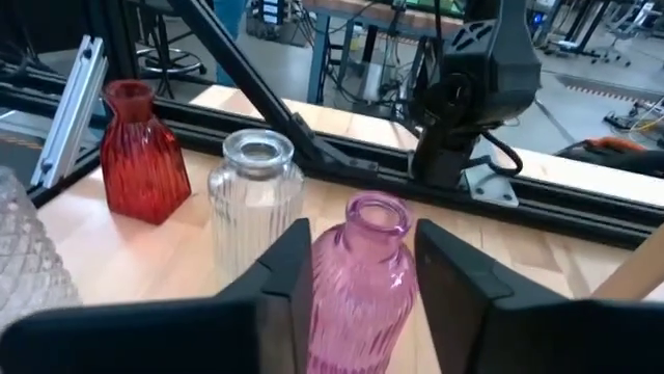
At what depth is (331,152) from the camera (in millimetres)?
365

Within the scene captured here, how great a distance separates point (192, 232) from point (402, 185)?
0.213 metres

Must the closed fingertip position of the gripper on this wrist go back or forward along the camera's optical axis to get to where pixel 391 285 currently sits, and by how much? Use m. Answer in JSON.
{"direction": "forward", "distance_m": 0.024}

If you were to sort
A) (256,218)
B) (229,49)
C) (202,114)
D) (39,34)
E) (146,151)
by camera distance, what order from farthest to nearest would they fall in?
(39,34)
(202,114)
(229,49)
(146,151)
(256,218)

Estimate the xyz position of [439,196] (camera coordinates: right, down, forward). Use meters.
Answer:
(0.116, 0.013, 0.357)

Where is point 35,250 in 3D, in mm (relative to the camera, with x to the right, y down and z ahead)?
(-143, 32, 161)

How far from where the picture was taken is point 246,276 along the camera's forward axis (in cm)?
6.6

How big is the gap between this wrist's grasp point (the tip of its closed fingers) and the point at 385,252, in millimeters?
26

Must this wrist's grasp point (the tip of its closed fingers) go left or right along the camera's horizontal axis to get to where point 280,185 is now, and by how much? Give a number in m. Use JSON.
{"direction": "left", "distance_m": 0.036}

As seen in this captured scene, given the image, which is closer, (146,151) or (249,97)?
(146,151)

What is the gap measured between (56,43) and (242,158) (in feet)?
10.391

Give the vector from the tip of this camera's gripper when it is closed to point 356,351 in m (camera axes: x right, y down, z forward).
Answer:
(0.001, 0.052, 0.033)

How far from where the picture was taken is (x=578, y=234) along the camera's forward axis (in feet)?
1.155

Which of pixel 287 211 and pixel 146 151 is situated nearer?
pixel 287 211

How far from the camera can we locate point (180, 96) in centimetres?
225.6

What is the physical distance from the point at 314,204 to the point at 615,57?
20.415ft

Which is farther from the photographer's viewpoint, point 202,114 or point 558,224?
point 202,114

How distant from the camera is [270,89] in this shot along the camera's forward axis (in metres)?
0.337

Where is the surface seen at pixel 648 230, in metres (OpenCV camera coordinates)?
(0.338, 0.049, 0.354)

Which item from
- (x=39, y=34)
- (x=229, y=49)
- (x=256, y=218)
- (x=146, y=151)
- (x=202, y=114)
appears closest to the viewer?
(x=256, y=218)

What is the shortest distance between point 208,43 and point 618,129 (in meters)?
3.780

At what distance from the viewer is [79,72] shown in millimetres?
325

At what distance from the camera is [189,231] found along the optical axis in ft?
0.946

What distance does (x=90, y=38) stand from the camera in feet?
1.080

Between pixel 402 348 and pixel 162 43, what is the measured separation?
2607 millimetres

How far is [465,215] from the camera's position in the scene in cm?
35.9

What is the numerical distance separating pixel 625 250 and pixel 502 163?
16.4 cm
